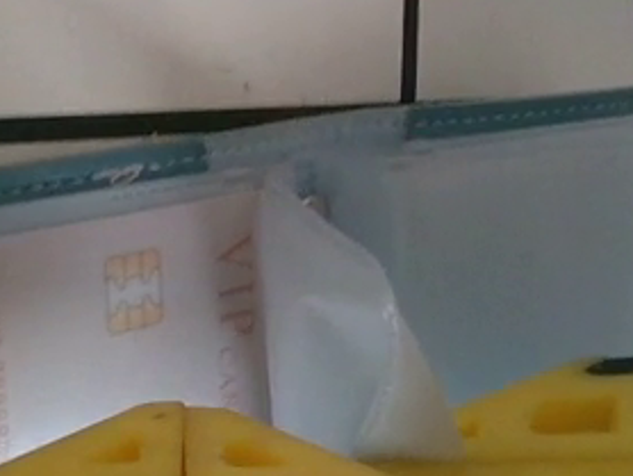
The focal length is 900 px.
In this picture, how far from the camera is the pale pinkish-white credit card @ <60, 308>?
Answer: approximately 0.127 m
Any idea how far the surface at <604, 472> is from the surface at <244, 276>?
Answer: approximately 0.060 m
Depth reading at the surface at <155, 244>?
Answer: approximately 0.135 m
